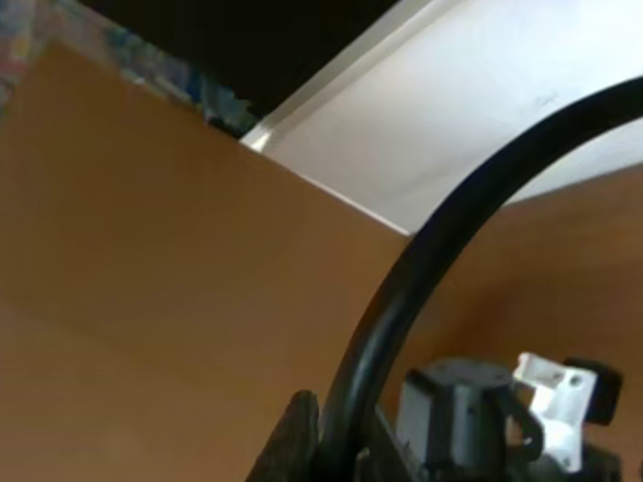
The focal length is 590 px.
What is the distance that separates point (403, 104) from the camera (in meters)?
0.859

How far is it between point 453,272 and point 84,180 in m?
0.650

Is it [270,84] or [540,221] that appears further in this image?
[270,84]

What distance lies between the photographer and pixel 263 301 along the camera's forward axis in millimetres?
1056

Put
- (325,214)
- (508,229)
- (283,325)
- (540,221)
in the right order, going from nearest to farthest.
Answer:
1. (540,221)
2. (508,229)
3. (283,325)
4. (325,214)

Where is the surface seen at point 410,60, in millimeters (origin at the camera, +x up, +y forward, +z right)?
(242, 773, 119)

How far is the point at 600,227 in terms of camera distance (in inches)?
32.01

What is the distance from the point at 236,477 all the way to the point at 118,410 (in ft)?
0.718

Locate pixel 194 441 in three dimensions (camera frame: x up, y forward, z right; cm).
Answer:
(-31.7, 96.2, -20.1)

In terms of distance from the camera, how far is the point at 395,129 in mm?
919

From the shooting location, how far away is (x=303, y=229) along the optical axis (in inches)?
44.21

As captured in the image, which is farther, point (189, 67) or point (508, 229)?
point (189, 67)

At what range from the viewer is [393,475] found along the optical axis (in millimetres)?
67

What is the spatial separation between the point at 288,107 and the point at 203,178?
0.656ft

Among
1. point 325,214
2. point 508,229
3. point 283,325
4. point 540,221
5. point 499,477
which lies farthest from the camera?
point 325,214

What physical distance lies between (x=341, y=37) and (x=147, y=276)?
0.527 meters

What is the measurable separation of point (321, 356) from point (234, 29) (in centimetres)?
62.4

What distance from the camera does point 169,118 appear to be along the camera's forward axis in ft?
3.453

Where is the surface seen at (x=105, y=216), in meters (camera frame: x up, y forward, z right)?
(0.041, 0.971, -0.351)

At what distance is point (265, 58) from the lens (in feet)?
3.678

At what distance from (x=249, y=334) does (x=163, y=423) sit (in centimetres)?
19.4

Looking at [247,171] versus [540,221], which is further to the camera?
[247,171]

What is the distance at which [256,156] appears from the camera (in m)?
1.111
